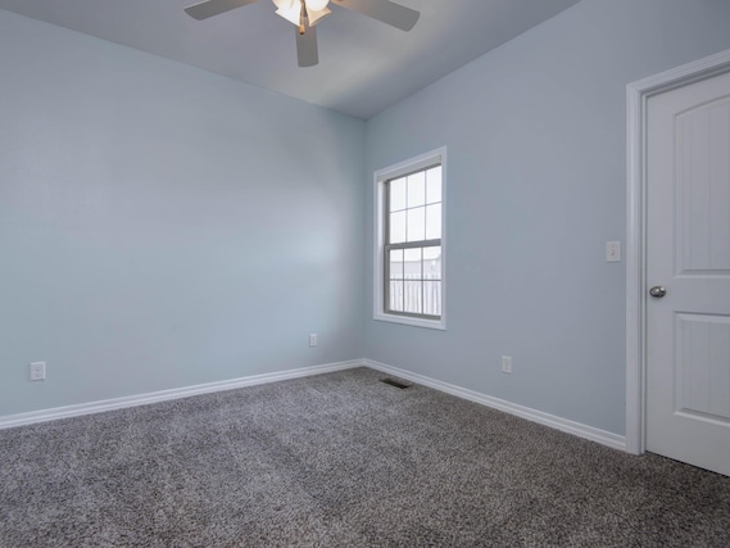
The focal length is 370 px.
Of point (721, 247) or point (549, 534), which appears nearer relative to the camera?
point (549, 534)

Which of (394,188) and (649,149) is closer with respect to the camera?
(649,149)

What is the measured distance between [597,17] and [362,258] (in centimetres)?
269

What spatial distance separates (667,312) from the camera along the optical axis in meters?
1.99

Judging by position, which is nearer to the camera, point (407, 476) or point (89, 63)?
point (407, 476)

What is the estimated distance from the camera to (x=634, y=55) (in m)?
2.06

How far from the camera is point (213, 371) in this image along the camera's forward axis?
3153 millimetres

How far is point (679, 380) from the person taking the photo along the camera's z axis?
195 centimetres

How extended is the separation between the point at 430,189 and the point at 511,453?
7.55ft

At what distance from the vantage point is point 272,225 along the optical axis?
3.49 m

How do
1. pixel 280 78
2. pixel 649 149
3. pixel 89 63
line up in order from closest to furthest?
1. pixel 649 149
2. pixel 89 63
3. pixel 280 78

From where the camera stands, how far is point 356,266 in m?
4.04

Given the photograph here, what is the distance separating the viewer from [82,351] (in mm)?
2630

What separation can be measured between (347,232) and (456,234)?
1311mm

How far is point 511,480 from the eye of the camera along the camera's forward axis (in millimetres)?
1782

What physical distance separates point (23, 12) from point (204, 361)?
8.79ft

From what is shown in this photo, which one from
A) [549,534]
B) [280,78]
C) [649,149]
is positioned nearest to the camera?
[549,534]

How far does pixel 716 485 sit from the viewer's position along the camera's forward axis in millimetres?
1722

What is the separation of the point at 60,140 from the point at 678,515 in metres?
4.01

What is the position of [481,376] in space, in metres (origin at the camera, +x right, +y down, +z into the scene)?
(0.89, 0.78, 2.86)

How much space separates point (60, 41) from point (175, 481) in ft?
9.72

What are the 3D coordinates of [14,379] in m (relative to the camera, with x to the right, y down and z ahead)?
(-2.29, 0.69, 2.43)

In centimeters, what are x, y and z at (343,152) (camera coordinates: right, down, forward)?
(-23, -128, 394)
